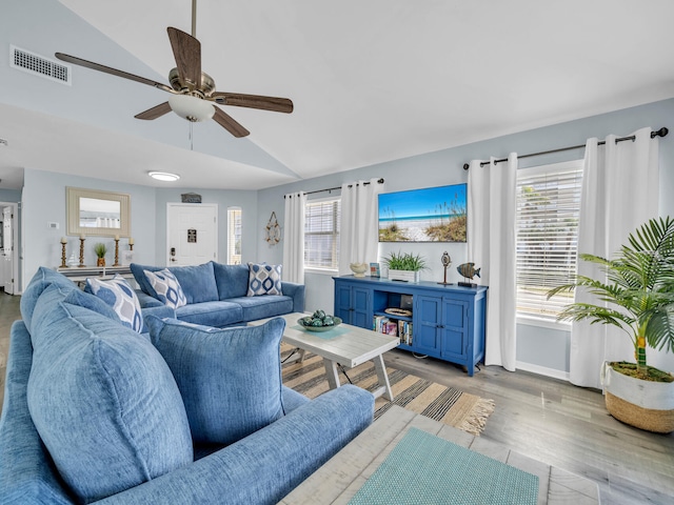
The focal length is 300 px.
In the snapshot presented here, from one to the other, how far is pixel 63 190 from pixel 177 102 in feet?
14.9

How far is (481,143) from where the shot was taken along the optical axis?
3.23m

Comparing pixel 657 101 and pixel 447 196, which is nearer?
pixel 657 101

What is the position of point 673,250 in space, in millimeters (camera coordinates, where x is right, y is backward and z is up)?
(2265, -2045, 11)

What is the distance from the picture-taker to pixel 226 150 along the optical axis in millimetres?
4121

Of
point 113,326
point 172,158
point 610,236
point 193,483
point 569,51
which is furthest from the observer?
point 172,158

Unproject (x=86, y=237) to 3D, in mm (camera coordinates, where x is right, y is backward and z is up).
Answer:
(-4274, -5191, 261)

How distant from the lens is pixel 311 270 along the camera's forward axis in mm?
5062

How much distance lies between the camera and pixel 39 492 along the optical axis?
0.51 m

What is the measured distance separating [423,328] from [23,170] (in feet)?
20.8

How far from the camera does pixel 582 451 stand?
71.2 inches

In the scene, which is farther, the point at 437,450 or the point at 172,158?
the point at 172,158

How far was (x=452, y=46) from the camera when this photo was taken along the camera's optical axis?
2242mm

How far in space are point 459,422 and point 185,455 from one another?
1912 millimetres

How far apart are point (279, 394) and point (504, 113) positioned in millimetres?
3031

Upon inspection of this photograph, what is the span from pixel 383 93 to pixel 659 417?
10.4 ft

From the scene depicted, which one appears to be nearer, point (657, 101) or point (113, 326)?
point (113, 326)

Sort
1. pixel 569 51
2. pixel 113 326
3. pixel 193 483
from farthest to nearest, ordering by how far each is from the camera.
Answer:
pixel 569 51, pixel 113 326, pixel 193 483

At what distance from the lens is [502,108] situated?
2738 mm

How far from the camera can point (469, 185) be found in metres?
3.21

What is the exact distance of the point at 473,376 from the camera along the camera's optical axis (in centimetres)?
283

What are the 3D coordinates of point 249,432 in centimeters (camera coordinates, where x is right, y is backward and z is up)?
(-27, -95, -56)

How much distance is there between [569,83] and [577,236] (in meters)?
1.26
